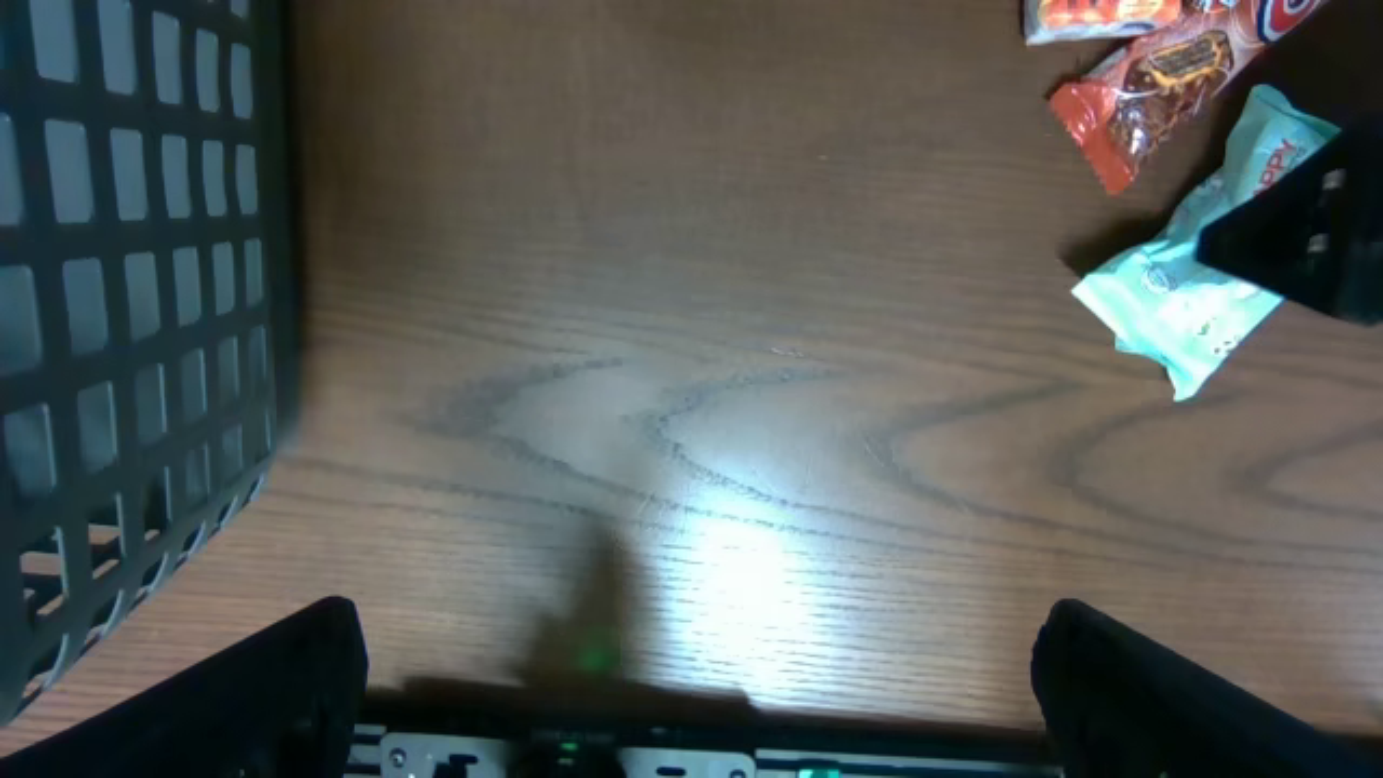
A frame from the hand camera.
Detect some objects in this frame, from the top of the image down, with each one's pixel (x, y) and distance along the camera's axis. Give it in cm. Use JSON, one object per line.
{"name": "red candy bar wrapper", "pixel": [1126, 106], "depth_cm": 29.6}
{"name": "gray plastic basket", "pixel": [143, 204], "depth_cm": 21.5}

